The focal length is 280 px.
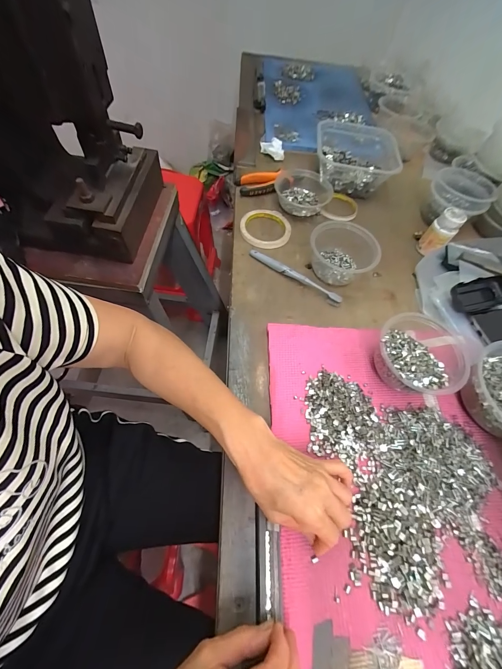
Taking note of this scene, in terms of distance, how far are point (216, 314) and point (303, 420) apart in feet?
2.46

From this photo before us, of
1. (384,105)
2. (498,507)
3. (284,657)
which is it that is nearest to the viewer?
(284,657)

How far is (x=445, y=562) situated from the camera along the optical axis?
310 millimetres

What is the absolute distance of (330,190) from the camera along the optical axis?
1.998ft

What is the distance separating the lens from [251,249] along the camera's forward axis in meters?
0.51

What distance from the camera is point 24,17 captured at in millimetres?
290

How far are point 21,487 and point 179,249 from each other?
0.65 metres

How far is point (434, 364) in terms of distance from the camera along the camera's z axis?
0.39 m

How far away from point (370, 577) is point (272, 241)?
49.2cm

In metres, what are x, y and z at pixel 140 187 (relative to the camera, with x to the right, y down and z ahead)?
(-0.201, -0.267, 0.518)

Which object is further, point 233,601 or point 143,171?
point 143,171

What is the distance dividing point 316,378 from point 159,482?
288mm

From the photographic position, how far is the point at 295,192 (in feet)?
1.94

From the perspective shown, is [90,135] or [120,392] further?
[120,392]

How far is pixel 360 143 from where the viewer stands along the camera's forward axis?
26.58 inches

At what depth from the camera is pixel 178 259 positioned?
0.83 metres

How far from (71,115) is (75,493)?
480mm

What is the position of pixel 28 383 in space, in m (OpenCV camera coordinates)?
(-0.189, 0.042, 0.242)

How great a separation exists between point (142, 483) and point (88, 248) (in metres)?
0.41

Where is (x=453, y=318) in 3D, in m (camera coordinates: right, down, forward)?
(0.338, -0.026, 0.477)

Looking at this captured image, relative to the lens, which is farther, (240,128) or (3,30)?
(240,128)

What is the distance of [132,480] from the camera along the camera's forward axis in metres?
0.43

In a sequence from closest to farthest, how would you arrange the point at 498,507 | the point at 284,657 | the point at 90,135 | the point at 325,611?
1. the point at 284,657
2. the point at 325,611
3. the point at 498,507
4. the point at 90,135
